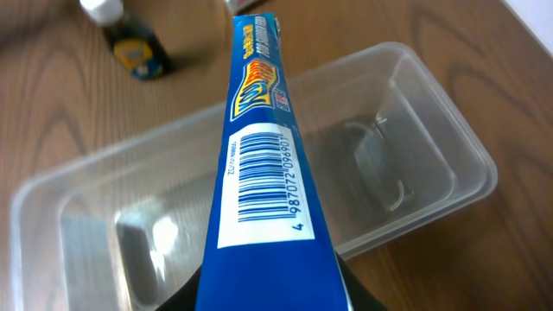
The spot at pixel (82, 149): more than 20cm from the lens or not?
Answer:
Yep
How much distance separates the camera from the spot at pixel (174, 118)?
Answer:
32.6cm
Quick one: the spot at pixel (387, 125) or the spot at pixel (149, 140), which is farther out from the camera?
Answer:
The spot at pixel (387, 125)
